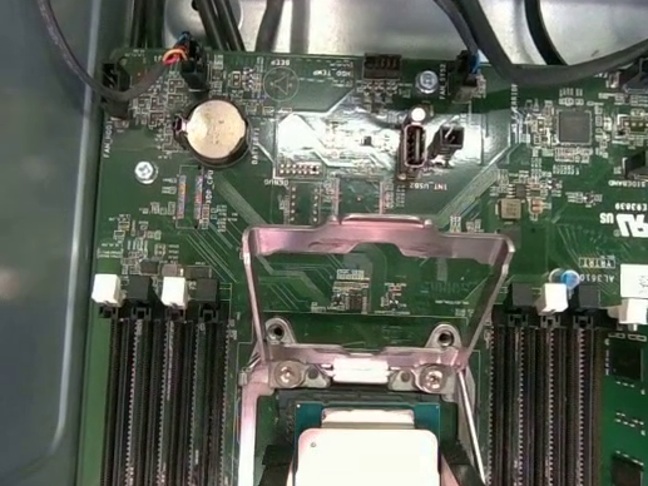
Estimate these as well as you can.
Query: I want to know how far the point at <443, 263> is from the camera.
Result: 166 millimetres
Query: Checking: how far is the point at <443, 263> from the point at <141, 406>?
Result: 109 millimetres
Query: The point at <597, 184> to the point at <193, 232>, how far?
Result: 138 millimetres
